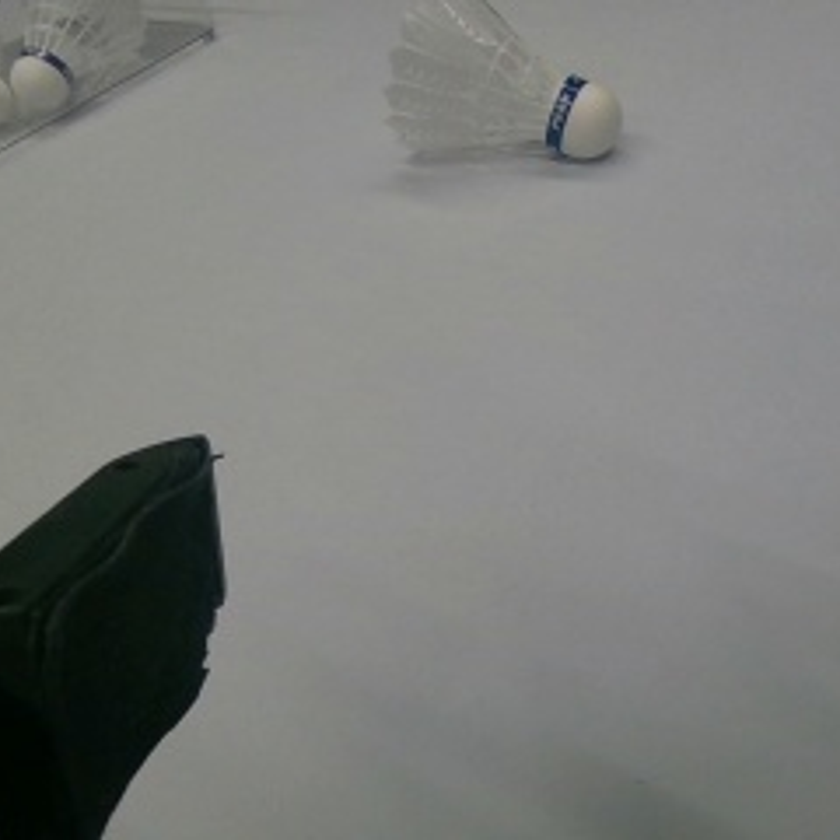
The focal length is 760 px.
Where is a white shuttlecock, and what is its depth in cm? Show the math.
Pixel: (477, 96)
Edges: (394, 74), (590, 83)
Size in the image = √((590 - 394)² + (83 - 74)²) = 196 px
Physical size ≈ 7.0 cm
Distance from the camera = focal length × physical size / size in the image = 760 × 7.0 / 196 = 27.1 cm
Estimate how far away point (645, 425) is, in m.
0.188
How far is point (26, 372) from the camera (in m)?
0.241
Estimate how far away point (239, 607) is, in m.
0.168
